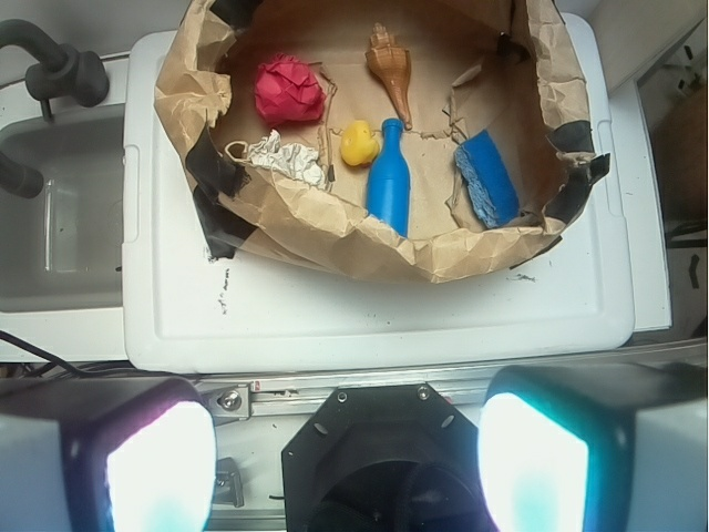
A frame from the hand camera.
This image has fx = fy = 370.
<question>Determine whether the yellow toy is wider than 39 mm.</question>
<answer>No.</answer>
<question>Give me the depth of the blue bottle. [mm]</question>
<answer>271</answer>
